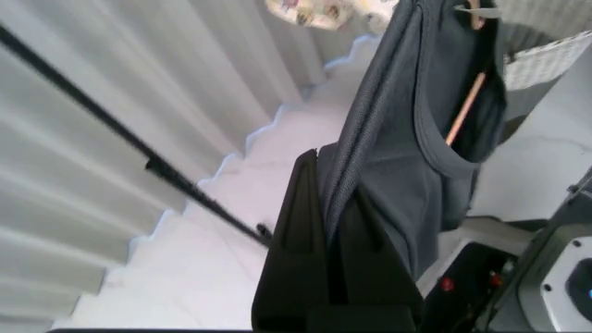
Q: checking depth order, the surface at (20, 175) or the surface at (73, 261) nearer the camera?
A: The surface at (20, 175)
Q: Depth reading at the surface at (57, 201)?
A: 1.18 m
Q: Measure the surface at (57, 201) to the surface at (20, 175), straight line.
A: 0.18 m
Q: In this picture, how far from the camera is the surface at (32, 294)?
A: 1.27 m
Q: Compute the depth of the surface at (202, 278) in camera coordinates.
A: 1.29 m
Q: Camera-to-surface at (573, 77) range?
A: 1.12 m
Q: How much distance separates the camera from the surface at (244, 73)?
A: 1.36 m
